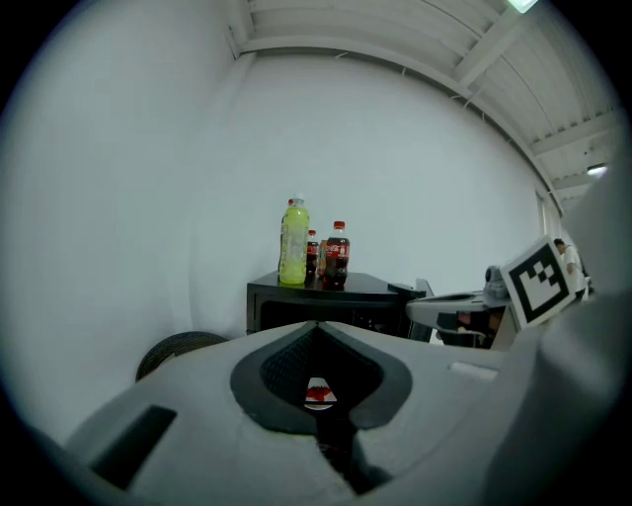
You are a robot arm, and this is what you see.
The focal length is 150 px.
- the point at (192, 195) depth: 65.0cm.
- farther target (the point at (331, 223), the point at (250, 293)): The point at (331, 223).
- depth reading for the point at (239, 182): 67.2cm.
